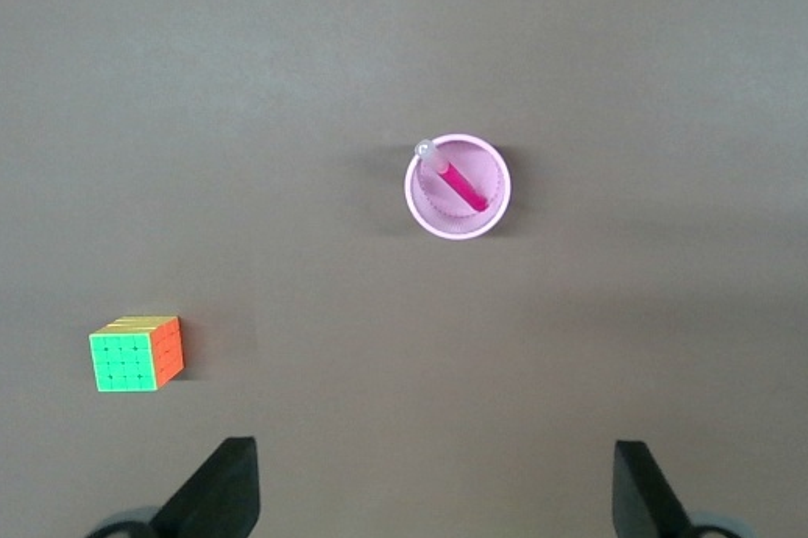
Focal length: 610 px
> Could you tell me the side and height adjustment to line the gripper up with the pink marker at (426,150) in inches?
1.1 inches left, then 4.5 inches up
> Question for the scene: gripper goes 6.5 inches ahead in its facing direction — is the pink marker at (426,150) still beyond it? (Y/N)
Y
